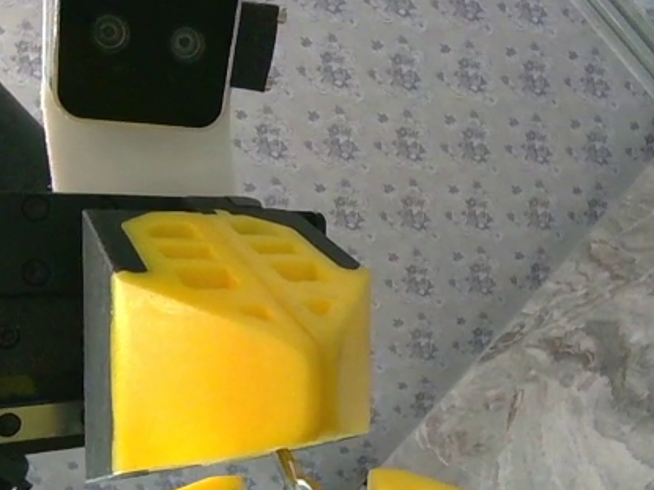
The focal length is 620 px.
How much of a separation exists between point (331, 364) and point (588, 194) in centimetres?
83.0

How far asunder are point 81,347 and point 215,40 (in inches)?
3.30

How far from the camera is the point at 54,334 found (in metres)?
0.146

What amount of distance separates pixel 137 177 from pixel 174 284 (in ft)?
0.221

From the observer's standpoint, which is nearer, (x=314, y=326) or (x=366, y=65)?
(x=314, y=326)

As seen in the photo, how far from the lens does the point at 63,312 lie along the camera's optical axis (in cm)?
14.6

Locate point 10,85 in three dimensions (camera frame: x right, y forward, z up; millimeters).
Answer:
(-358, 683, 180)

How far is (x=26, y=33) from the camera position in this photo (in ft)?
2.234

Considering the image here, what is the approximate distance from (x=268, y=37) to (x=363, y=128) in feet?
2.008

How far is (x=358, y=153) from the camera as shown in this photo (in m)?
0.771

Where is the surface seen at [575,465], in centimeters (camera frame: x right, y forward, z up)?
(21.0, 52.1, -18.7)

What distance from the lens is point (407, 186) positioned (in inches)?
31.05

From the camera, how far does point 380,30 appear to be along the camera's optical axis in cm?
76.1

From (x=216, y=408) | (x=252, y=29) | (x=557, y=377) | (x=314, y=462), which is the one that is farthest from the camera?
(x=314, y=462)

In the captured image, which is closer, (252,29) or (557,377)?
(252,29)

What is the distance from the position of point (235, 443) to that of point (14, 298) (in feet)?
0.255

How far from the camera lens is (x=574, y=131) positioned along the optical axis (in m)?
0.826

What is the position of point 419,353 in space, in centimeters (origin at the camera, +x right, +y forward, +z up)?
(12.2, 81.8, -14.5)

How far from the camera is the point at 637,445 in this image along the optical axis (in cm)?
49.0

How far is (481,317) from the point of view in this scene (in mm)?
830

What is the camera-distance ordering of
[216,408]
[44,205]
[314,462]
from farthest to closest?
[314,462]
[44,205]
[216,408]

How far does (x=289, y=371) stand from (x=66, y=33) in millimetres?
99

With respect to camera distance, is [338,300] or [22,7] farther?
[22,7]
